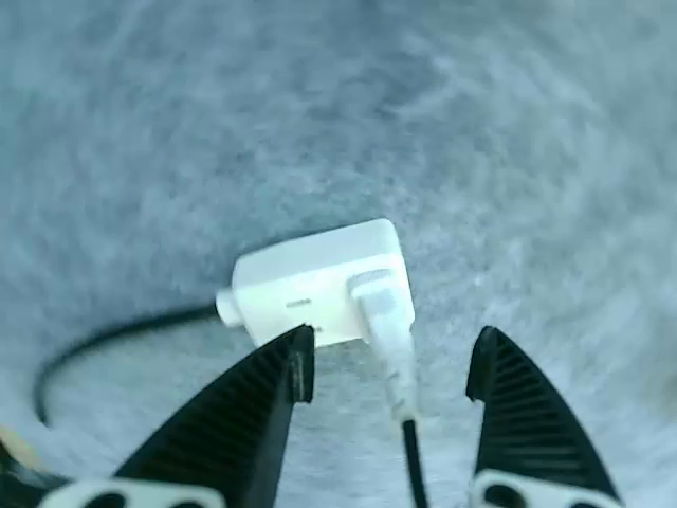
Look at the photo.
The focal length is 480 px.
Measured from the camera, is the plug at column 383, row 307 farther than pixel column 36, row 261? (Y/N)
N
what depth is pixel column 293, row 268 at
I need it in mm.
130 mm
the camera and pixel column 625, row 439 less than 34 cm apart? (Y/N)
Y
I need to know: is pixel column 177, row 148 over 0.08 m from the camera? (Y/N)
Y
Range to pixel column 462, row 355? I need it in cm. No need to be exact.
17 cm
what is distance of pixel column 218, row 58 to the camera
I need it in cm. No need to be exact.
11 cm
